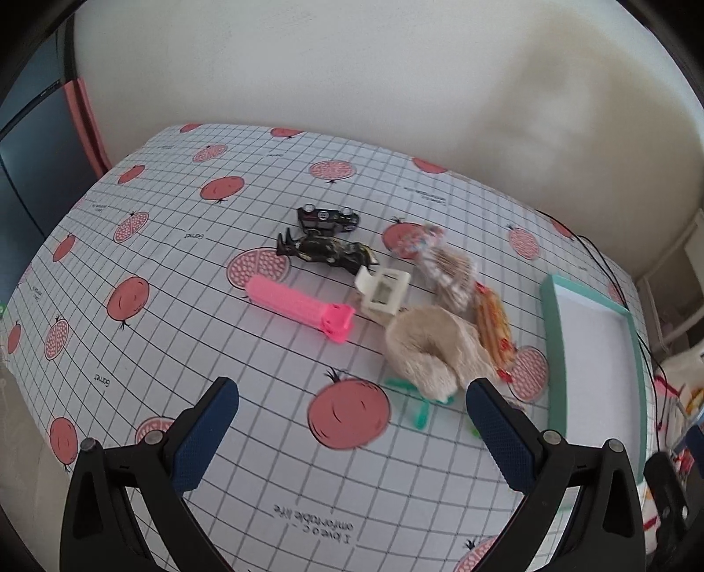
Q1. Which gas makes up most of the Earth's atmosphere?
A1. Nitrogen

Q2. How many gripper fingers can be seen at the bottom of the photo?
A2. There are two gripper fingers.

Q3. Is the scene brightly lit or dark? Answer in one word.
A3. Bright

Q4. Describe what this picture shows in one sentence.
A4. A robot gripper is above a table with a fruit-patterned grid cloth, on which sit a pink tube-like object, a black toy car, a crumpled cream cloth and other small items, with a green-edged white board to the right.

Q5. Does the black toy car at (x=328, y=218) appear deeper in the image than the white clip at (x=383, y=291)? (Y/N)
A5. Y

